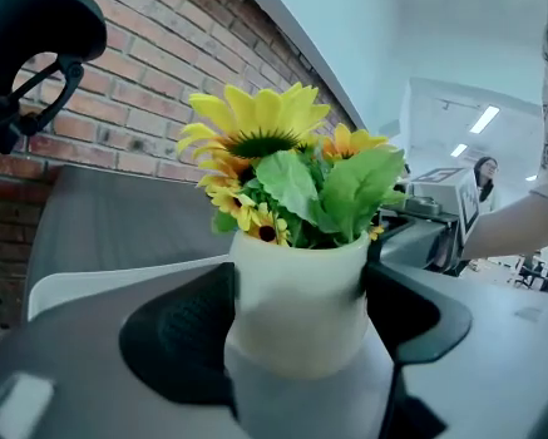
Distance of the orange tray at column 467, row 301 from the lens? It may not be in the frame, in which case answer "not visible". not visible
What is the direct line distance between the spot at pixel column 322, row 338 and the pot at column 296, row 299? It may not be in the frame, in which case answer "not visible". A straight line from the spot at pixel column 322, row 338 to the pot at column 296, row 299 would be 2.8cm long.
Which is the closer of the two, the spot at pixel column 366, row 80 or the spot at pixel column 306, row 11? Of the spot at pixel column 306, row 11 and the spot at pixel column 366, row 80, the one nearer the lens is the spot at pixel column 306, row 11.
